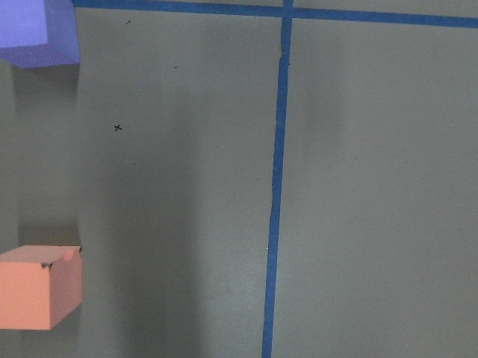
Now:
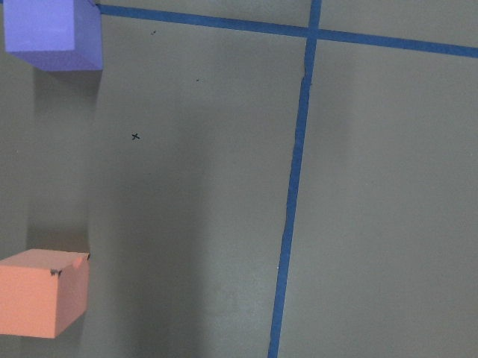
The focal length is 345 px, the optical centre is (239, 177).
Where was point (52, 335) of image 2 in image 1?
[48, 327]
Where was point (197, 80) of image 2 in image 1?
[175, 67]
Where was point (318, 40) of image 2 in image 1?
[293, 19]
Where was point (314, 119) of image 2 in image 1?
[295, 99]
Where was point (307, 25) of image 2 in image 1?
[281, 5]
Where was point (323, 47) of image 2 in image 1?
[298, 26]
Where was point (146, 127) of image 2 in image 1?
[127, 117]
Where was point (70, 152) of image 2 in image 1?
[54, 147]
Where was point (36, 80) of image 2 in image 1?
[14, 78]
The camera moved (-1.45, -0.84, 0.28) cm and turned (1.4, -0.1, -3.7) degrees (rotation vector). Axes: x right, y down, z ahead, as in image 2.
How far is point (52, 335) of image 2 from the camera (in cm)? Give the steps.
Match in image 1: (48, 327)
Lens distortion: small
Without the rotation = (48, 327) rotated by (-1.4, 0.1, 3.7) degrees = (37, 324)
Shift in x = 37 - 52 = -15 px
Pixels from centre = 37 - 239 = -202 px
Depth = (focal length * move right - pixels from centre * move ahead) / shift = (345 * (-1.45) - (-202) * 0.28) / (-15) = (-500.25 - (-56.56)) / (-15) = -443.69 / (-15) = 29.6 cm
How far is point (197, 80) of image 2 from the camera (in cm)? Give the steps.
Match in image 1: (175, 67)
Lens distortion: small
Without the rotation = (175, 67) rotated by (-1.4, 0.1, 3.7) degrees = (183, 72)
Shift in x = 183 - 197 = -14 px
Pixels from centre = 183 - 239 = -56 px
Depth = (focal length * move right - pixels from centre * move ahead) / shift = (345 * (-1.45) - (-56) * 0.28) / (-14) = (-500.25 - (-15.68)) / (-14) = -484.57 / (-14) = 34.6 cm
